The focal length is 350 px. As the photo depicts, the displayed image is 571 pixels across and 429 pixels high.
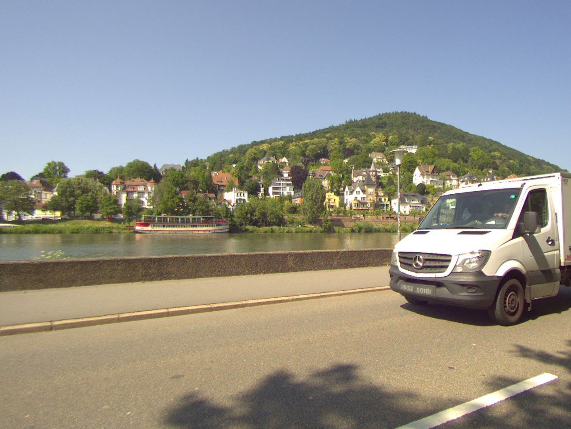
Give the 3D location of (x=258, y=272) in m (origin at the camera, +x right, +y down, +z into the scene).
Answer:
(-0.76, 1.56, 9.94)

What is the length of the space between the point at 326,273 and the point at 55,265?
646 cm

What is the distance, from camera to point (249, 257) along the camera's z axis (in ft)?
32.7

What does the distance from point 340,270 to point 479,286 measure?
487 cm

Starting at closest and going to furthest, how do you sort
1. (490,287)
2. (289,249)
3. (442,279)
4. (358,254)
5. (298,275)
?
(490,287)
(442,279)
(298,275)
(289,249)
(358,254)

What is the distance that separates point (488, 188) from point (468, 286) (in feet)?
7.94

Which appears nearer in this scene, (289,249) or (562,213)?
(562,213)

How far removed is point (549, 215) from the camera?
5680mm

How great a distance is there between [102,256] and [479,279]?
7806mm

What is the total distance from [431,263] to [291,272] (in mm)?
4249

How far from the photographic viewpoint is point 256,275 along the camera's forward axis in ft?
30.6

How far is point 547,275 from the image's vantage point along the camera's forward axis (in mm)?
5820

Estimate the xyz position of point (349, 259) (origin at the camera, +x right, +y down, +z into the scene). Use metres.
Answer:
(2.11, 1.44, 11.54)

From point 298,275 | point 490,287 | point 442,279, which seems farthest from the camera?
point 298,275

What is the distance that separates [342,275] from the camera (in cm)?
937

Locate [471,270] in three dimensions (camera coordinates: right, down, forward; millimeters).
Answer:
(3073, 886, 5660)

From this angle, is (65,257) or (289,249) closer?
(65,257)

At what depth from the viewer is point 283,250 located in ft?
34.2

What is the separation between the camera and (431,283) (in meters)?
6.19

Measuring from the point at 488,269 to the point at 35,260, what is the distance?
882 centimetres

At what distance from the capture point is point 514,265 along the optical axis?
5.39m

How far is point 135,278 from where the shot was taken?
8.60 meters

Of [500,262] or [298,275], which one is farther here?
[298,275]
